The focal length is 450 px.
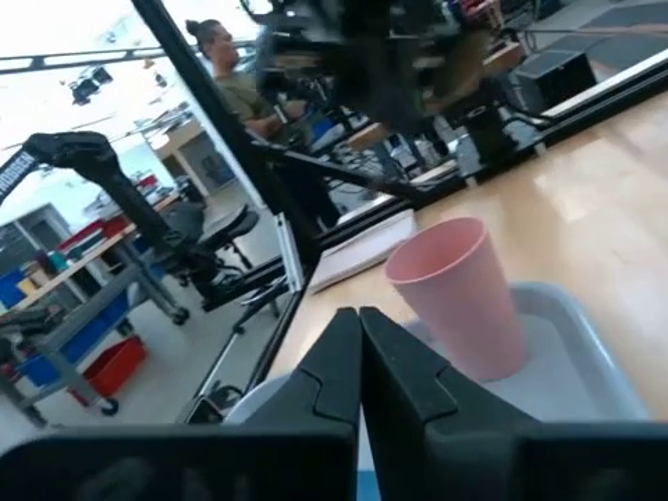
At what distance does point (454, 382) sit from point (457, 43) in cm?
36.7

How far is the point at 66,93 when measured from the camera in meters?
4.947

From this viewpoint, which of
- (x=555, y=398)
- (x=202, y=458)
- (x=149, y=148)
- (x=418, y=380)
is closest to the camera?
(x=202, y=458)

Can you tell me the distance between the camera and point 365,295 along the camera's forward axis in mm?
602

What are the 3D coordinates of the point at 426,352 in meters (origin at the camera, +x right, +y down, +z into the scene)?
(0.016, 0.018, 0.078)

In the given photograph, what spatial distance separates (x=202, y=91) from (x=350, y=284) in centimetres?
41.4

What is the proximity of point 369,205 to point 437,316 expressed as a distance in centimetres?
58.3

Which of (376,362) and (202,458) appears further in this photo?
(376,362)

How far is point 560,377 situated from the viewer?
1.019ft

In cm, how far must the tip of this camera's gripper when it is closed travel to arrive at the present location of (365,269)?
56.9

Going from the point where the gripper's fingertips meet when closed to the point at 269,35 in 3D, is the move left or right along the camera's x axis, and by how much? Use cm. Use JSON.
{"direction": "left", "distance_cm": 5.1}

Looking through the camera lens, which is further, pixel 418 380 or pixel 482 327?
pixel 482 327

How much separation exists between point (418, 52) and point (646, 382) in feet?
0.883

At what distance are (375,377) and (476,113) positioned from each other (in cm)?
68.4

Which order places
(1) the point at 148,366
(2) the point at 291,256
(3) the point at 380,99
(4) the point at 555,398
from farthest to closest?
(1) the point at 148,366 → (2) the point at 291,256 → (3) the point at 380,99 → (4) the point at 555,398

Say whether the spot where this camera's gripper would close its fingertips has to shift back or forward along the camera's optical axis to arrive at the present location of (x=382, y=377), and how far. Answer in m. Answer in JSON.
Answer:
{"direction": "back", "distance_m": 0.032}

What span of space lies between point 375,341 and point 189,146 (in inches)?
218.31

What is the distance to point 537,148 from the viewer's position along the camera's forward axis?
2.216ft

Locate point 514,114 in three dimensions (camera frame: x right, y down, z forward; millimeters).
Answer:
(298, -224, 747)

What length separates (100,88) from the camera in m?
5.043

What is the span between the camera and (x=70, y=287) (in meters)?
3.411

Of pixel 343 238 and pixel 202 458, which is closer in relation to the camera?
pixel 202 458

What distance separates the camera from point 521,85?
2510 mm

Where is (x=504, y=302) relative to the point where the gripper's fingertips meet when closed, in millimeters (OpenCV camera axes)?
(113, 19, 211)

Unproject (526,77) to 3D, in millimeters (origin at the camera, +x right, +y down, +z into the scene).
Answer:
(1041, -936, 2440)

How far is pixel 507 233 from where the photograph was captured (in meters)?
0.530

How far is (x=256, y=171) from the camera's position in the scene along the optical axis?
0.797 meters
